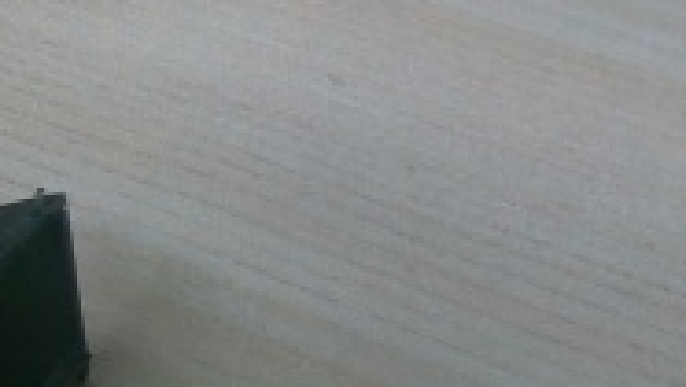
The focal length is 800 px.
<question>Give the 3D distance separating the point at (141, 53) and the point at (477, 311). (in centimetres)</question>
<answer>6.2</answer>
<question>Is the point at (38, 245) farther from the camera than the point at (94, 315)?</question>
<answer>No.</answer>
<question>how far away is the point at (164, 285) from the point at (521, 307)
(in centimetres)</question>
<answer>4.5</answer>
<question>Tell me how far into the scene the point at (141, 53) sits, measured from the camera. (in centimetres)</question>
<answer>12.0</answer>
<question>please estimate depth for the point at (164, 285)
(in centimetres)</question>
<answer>10.4</answer>
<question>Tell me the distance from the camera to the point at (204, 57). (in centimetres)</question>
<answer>11.9</answer>
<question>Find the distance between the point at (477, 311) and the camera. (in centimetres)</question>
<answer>10.0</answer>
